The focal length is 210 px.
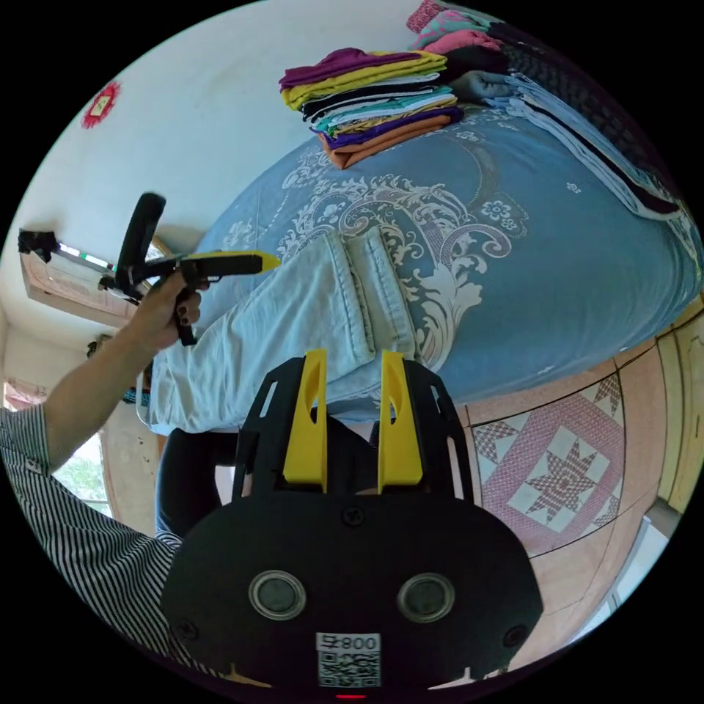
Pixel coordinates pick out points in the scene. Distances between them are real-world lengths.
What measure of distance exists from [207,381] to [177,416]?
16.02 inches

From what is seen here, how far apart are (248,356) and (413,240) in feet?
1.683

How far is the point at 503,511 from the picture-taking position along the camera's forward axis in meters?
0.800

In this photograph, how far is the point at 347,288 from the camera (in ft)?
1.346

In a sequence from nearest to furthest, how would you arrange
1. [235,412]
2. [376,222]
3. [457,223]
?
[457,223]
[376,222]
[235,412]

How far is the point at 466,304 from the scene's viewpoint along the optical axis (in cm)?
30.1

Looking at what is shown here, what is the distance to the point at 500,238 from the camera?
0.288 metres

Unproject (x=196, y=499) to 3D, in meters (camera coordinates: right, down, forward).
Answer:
(-0.617, 0.542, 0.533)

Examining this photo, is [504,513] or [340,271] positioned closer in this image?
[340,271]

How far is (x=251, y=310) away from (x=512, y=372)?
67.6 cm

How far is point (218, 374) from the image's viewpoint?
605mm

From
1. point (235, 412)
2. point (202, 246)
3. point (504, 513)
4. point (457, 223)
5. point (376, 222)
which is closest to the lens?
point (457, 223)

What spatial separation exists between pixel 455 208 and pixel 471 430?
1046mm

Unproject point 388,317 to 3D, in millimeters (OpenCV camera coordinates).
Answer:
(55, -72, 350)

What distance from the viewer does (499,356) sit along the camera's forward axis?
0.288 metres

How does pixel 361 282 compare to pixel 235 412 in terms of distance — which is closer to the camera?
pixel 361 282

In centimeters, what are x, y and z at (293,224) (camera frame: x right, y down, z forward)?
(-21.5, -45.9, 60.3)

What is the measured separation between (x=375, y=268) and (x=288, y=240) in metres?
0.394

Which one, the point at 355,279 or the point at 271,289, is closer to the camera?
the point at 355,279

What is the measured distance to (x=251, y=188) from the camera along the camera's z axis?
3.231 feet

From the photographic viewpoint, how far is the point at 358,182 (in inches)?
19.65

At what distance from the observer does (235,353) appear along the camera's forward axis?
573mm
